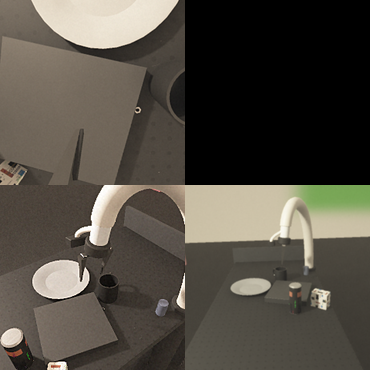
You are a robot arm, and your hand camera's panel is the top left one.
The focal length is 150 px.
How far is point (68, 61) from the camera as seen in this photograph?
0.214 meters

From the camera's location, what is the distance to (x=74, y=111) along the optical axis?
0.754 ft

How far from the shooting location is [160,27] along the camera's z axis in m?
0.212

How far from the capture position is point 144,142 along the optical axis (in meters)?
0.254

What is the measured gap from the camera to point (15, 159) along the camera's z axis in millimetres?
263

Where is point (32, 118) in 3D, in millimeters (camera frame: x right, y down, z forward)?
(-96, 41, 242)

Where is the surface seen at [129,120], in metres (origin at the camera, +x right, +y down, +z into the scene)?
(0.057, 0.041, 0.221)

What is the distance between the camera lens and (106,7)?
0.213m

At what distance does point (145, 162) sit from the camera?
0.262 metres

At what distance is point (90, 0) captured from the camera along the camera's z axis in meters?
0.213

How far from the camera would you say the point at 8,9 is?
236 millimetres
